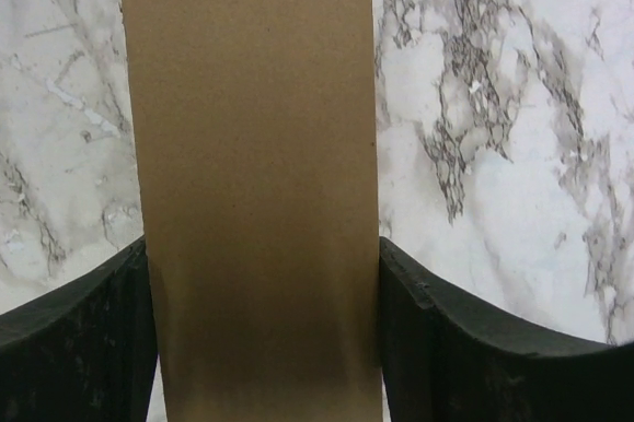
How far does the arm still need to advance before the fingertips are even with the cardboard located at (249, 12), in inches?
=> 0.8
